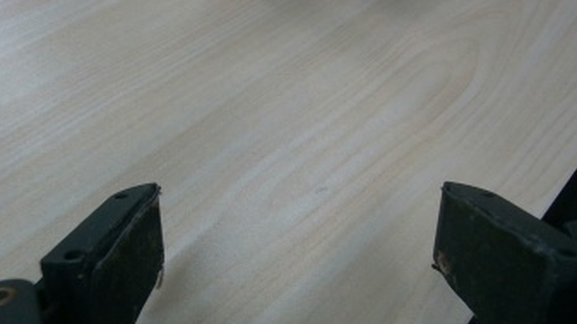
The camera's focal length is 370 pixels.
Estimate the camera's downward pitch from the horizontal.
58 deg
